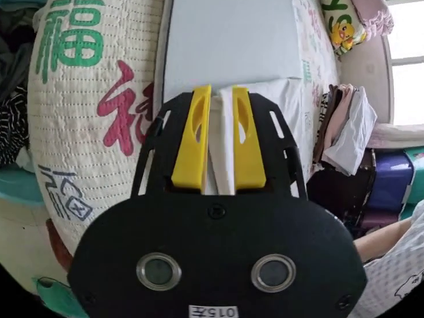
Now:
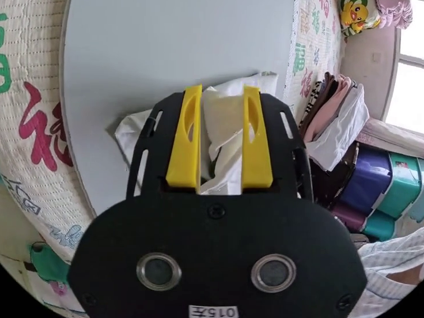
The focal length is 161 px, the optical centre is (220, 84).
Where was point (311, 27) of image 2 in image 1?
[311, 47]
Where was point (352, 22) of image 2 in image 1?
[342, 40]
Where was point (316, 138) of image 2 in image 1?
[335, 142]
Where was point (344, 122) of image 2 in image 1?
[356, 122]
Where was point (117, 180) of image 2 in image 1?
hidden
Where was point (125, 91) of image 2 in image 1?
[210, 78]
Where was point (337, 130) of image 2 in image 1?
[352, 130]
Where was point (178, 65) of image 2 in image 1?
[239, 65]
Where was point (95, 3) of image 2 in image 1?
[189, 13]
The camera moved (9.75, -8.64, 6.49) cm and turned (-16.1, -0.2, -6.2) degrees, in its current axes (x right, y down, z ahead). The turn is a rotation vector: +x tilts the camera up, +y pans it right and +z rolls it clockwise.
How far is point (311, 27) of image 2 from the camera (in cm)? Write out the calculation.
Match in image 1: (311, 47)
Lens distortion: too large to triangulate
Depth ~ 52.9 cm
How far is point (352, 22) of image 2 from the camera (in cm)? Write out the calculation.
Match in image 1: (342, 40)
Lens distortion: too large to triangulate
Depth ~ 88.5 cm
